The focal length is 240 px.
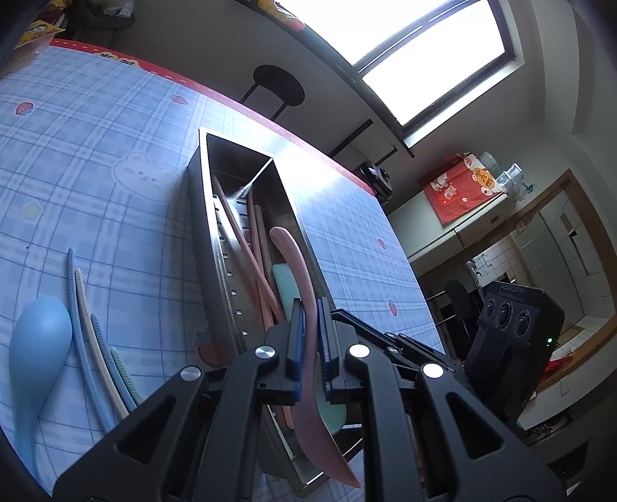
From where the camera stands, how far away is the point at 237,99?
3.051 feet

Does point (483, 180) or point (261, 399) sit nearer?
point (261, 399)

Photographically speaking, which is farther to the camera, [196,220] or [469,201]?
[469,201]

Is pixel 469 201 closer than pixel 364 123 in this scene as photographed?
No

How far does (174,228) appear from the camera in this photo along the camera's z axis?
16.3 centimetres

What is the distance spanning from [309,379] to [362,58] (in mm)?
1484

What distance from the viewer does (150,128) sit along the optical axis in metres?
0.186

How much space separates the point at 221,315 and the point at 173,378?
2.68 inches

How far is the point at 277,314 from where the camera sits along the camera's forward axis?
0.568 feet

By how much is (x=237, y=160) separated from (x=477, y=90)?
1.949 metres

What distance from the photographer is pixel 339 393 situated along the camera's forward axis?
6.6cm

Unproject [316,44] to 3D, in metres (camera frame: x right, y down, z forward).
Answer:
(0.036, -0.984, 0.815)

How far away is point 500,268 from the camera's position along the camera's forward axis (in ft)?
9.411

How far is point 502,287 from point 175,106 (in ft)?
1.317

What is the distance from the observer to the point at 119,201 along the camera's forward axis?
134 mm

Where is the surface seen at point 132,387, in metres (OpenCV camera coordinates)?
(-0.096, 0.075, 0.087)

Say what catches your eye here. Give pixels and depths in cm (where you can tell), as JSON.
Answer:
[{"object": "blue spoon", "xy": [38, 348]}, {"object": "long steel utensil tray", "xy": [200, 216]}, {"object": "teal spoon", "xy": [287, 282]}, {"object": "pink spoon", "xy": [297, 263], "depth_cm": 12.6}]

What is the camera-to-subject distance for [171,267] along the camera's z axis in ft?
0.479
